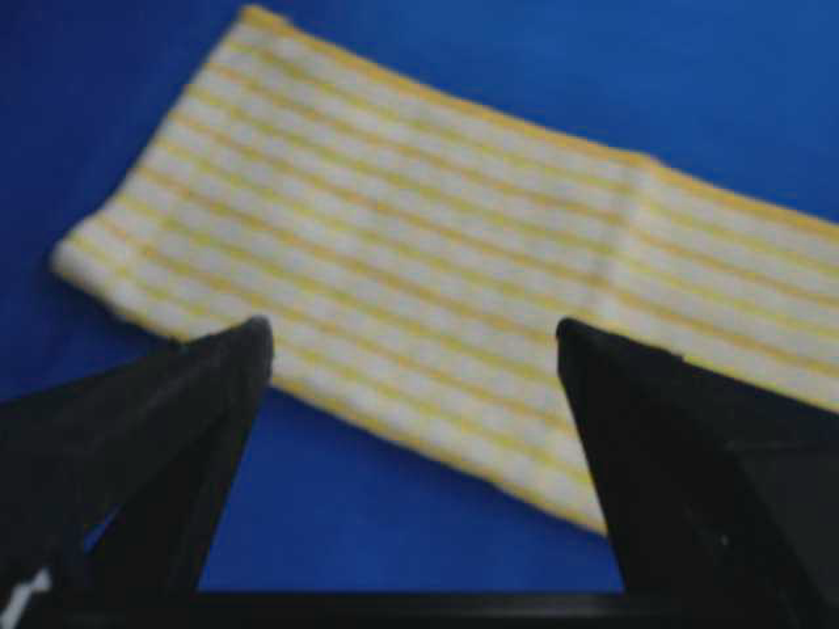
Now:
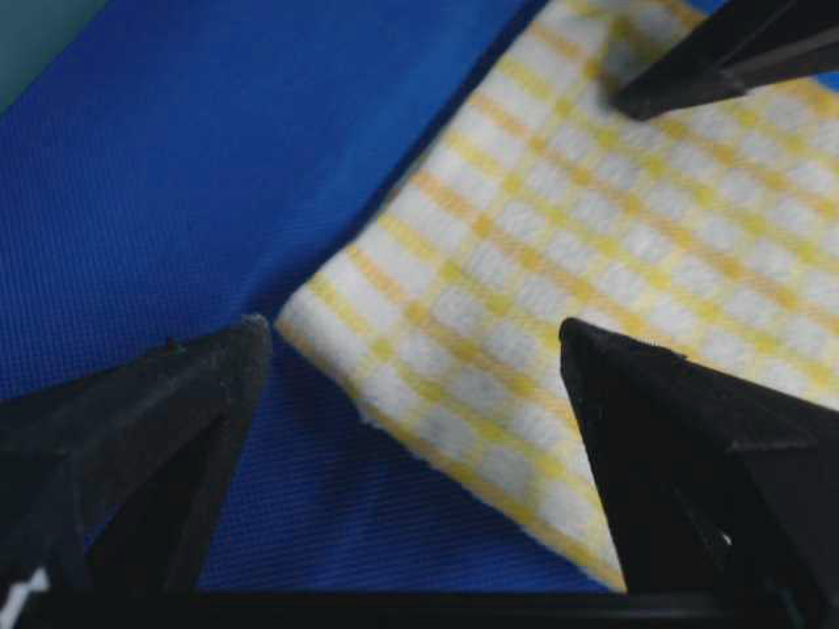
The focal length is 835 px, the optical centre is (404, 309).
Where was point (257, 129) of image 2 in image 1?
[29, 152]
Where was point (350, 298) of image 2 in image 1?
[99, 245]
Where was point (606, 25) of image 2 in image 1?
[260, 57]
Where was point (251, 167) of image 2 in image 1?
[27, 177]
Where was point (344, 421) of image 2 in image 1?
[104, 323]
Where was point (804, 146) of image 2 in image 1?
[391, 116]
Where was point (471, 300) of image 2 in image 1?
[182, 238]
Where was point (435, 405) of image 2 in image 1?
[162, 302]
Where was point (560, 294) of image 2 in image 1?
[240, 226]
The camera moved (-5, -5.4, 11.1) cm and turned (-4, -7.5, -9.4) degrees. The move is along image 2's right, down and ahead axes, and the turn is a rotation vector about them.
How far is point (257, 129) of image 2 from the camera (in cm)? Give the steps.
Match in image 1: (29, 152)
Lens distortion: small
Without the rotation = (29, 152) rotated by (4, 7.5, 9.4) degrees = (182, 51)
Shift in y = 51 − 129 = -78 px
Pixels from centre = 51 − 309 = -258 px
Depth = (focal length × move down − pixels from centre × move ahead) ÷ shift = (835 × (-5.4) − (-258) × 11.1) ÷ (-78) = (-4509 − (-2863.8)) ÷ (-78) = -1645.2 ÷ (-78) = 21.1 cm
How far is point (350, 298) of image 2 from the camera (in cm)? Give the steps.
Match in image 1: (99, 245)
Lens distortion: small
Without the rotation = (99, 245) rotated by (4, 7.5, 9.4) degrees = (234, 151)
Shift in y = 151 − 298 = -147 px
Pixels from centre = 151 − 309 = -158 px
Depth = (focal length × move down − pixels from centre × move ahead) ÷ shift = (835 × (-5.4) − (-158) × 11.1) ÷ (-147) = (-4509 − (-1753.8)) ÷ (-147) = -2755.2 ÷ (-147) = 18.7 cm
